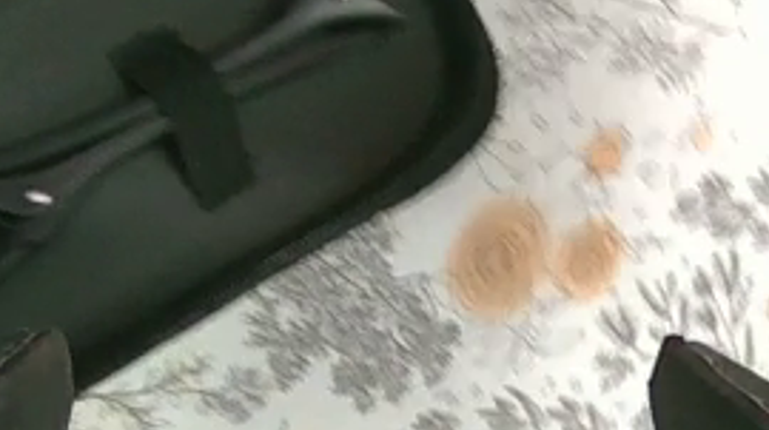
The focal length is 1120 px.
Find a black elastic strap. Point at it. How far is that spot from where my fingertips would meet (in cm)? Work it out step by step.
Where the fingertips would meet: at (360, 364), depth ≈ 14.9 cm
Black elastic strap: at (155, 64), depth ≈ 26.6 cm
Forward = object depth − fingertip depth = 26.6 − 14.9 = 11.7 cm
Right of the fingertips ≈ -5.0 cm
Down from the fingertips ≈ -5.7 cm
Straight-line distance = √(forward² + right² + down²) = √(11.7² + (-5.0)² + (-5.7)²) = 13.9 cm
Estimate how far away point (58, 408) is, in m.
0.149
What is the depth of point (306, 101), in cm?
27.6
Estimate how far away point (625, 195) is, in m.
0.394
